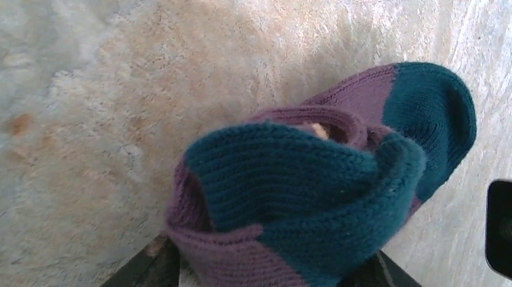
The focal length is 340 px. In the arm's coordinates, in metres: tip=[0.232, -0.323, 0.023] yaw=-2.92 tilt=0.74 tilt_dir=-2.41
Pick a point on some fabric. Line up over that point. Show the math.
Fabric: at (282, 207)
Where the gripper would land: (258, 246)
Error right in the image ≈ -0.007 m (measured in the arm's xy plane; from this camera angle, the point appears right of the landing spot)
Error up in the image ≈ 0.019 m
Image right, in the arm's axes = (cos(yaw), sin(yaw)) = (cos(-2.92), sin(-2.92)) = (-0.976, -0.220)
Image up, in the arm's axes = (-sin(yaw), cos(yaw)) = (0.220, -0.976)
Move = error right × image right + error up × image up = -0.007 × (-0.976, -0.220) + 0.019 × (0.220, -0.976) = (0.011, -0.017) m
New position = tip + move = (0.232, -0.323) + (0.011, -0.017) = (0.243, -0.340) m
Distance to move = √(0.011² + (-0.017)²) = 0.02025 m
Already lined up (within 0.02 m)? 0.02025 ≥ 0.02, so no
